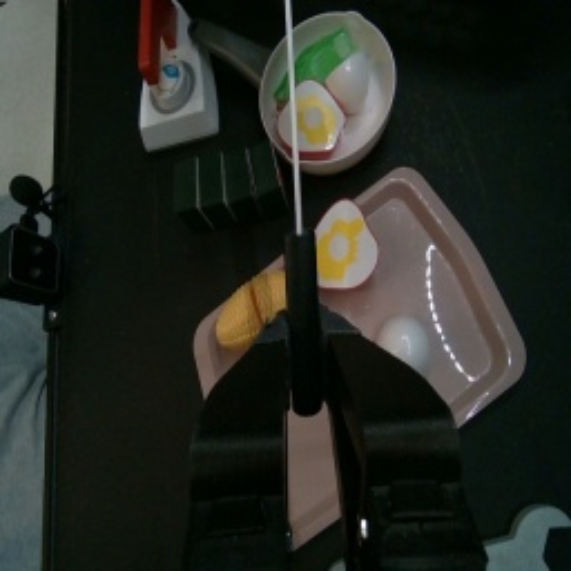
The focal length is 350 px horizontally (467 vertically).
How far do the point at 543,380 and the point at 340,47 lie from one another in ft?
0.774

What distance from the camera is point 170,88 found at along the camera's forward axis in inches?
12.20

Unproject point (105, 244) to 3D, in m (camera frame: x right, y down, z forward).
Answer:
(-0.173, -0.031, 0.336)

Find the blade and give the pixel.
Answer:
(293, 134)

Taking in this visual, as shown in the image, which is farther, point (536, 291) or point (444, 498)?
point (536, 291)

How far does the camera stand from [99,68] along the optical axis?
0.409m

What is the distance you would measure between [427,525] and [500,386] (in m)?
0.197

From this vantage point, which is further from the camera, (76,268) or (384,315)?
(76,268)

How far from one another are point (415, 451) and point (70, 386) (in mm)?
318

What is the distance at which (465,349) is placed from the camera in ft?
0.794

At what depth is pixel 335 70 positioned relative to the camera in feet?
0.915

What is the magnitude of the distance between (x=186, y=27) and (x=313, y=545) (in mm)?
347

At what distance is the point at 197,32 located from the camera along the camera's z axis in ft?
1.031

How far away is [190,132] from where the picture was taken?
328 millimetres

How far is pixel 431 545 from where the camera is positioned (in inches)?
2.52

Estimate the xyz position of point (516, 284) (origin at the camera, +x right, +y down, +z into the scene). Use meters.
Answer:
(0.163, -0.001, 0.244)

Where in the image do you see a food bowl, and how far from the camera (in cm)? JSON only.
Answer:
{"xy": [380, 99], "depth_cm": 28.3}

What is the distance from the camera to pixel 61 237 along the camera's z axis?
1.150 feet
